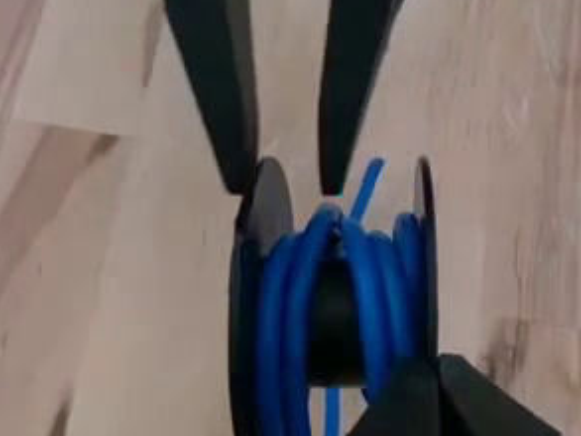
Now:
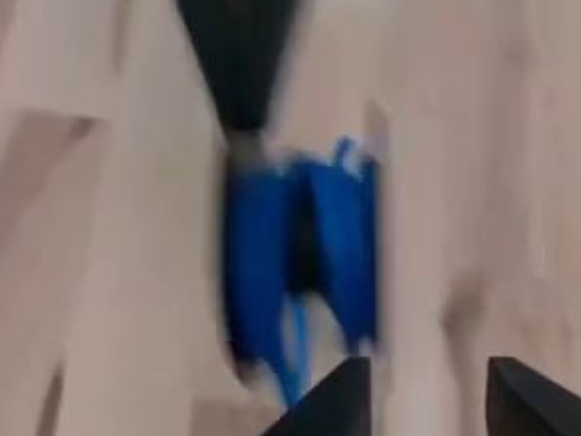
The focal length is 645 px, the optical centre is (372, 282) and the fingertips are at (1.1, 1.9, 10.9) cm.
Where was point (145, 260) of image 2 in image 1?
[162, 292]
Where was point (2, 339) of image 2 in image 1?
[7, 372]
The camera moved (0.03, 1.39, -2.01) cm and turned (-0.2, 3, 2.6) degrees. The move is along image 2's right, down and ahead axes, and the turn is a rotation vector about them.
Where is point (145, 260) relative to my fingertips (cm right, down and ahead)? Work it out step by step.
In image 1: (162, 292)
Lens distortion: small
Without the rotation = (162, 292) rotated by (0.2, -3, -2.6) degrees = (125, 300)
Parallax in y = 300 - 260 = 40 px
Pixels from centre = 300 - 282 = 18 px
Depth = (focal length × move down - pixels from centre × move ahead) / parallax = (645 × 1.39 - 18 × (-2.01)) / 40 = (896.55 - (-36.18)) / 40 = 932.73 / 40 = 23.3 cm
Right of the camera = (x - centre x) × depth / focal length = (145 - 372) × 23.3 / 645 = -8.2 cm
Down from the camera = (y - centre y) × depth / focal length = (260 - 282) × 23.3 / 645 = -0.8 cm
Offset = (right, down, depth) - fingertips = (-8.2, -0.8, 23.3) - (1.1, 1.9, 10.9) = (-9.3, -2.7, 12.4) cm
If I closed now, would that point be between the fingertips? no
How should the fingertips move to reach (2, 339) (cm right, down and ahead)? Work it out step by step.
In image 1: (7, 372)
Lens distortion: small
Without the rotation = (7, 372) rotated by (0.2, -3, -2.6) degrees = (-34, 390)
Parallax in y = 390 - 339 = 51 px
Pixels from centre = 390 - 282 = 108 px
Depth = (focal length × move down - pixels from centre × move ahead) / parallax = (645 × 1.39 - 108 × (-2.01)) / 51 = (896.55 - (-217.08)) / 51 = 1113.63 / 51 = 21.8 cm
Right of the camera = (x - centre x) × depth / focal length = (2 - 372) × 21.8 / 645 = -12.5 cm
Down from the camera = (y - centre y) × depth / focal length = (339 - 282) × 21.8 / 645 = 1.9 cm
Offset = (right, down, depth) - fingertips = (-12.5, 1.9, 21.8) - (1.1, 1.9, 10.9) = (-13.6, 0.0, 10.9) cm
If I closed now, would that point be between the fingertips? no
